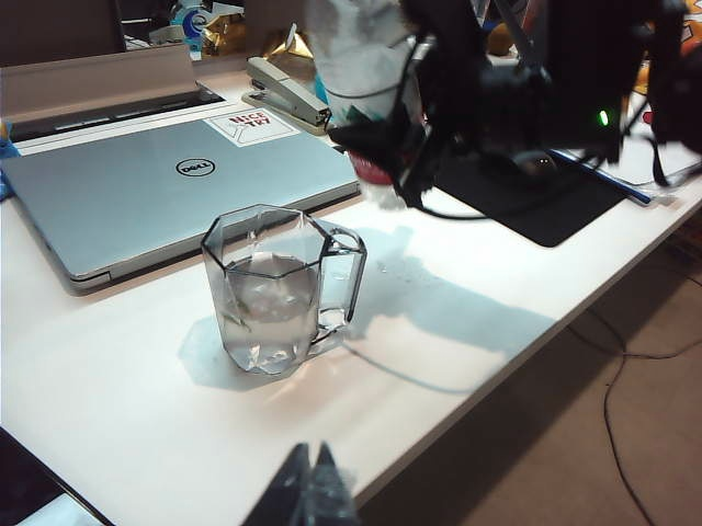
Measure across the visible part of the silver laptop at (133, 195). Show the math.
Real size ≈ 31.9 cm
Endpoints: (37, 230), (306, 132)
Size in pixels = sqrt((306 - 37)^2 + (230 - 132)^2) = 286 px
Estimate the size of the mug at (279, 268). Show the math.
Real size ≈ 12.0 cm
Endpoints: (257, 373), (292, 209)
Size in pixels = sqrt((292 - 257)^2 + (373 - 209)^2) = 168 px
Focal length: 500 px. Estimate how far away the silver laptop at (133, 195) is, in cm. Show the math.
Distance = focal length * real size / size in pixels = 500 * 31.9 / 286 = 55.8 cm
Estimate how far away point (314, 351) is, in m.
0.382
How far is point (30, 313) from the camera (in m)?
0.381
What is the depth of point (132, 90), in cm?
71.6
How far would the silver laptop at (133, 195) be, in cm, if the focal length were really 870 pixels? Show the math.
Distance = focal length * real size / size in pixels = 870 * 31.9 / 286 = 97.0 cm
